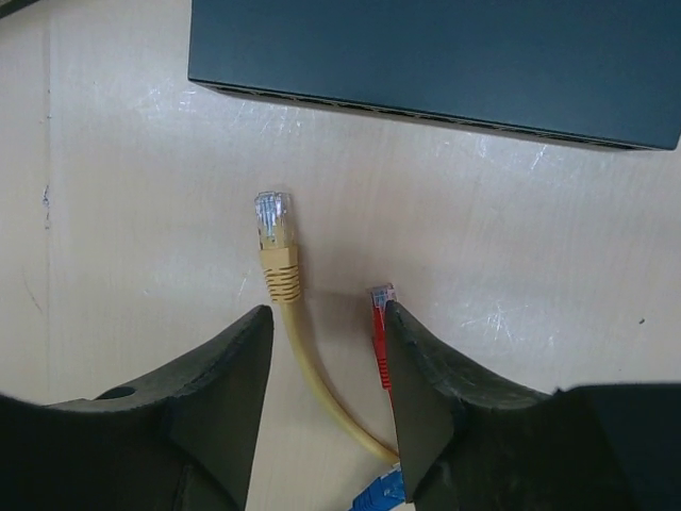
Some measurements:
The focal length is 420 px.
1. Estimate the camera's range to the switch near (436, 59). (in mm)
~133 millimetres
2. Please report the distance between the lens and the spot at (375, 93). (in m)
~0.137 metres
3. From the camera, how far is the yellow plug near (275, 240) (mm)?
~170 millimetres
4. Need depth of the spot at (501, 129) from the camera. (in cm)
~15.6 centimetres
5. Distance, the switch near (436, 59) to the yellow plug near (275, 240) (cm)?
~8.8 centimetres
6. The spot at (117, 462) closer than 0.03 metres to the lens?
no
